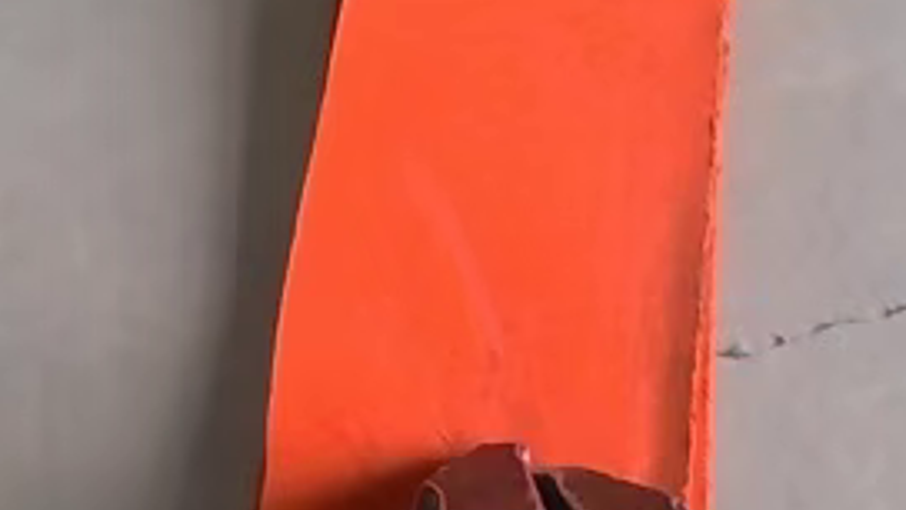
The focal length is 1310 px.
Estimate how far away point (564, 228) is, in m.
0.12
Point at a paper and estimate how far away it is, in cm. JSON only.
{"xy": [504, 235], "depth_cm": 11.4}
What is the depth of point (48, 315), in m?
0.11
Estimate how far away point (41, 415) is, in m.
0.11
